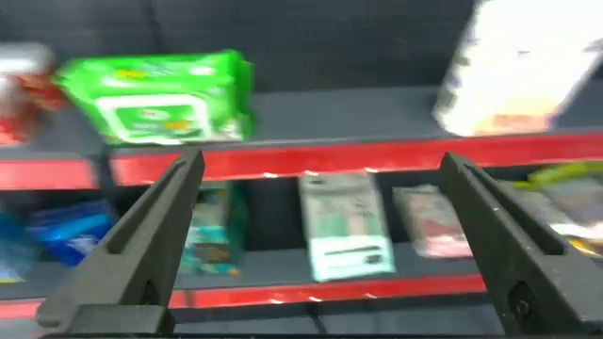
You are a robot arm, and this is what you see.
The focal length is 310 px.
By my estimate, pixel (439, 299) is 99.7 cm from the camera.
Subtracting the depth of pixel (267, 121) from that of pixel (250, 272) gives 24.2 cm.
The z-distance from the camera to pixel (57, 55) is 57.7 cm.
Along the camera's viewing axis, pixel (476, 304) is 100.3 cm out.
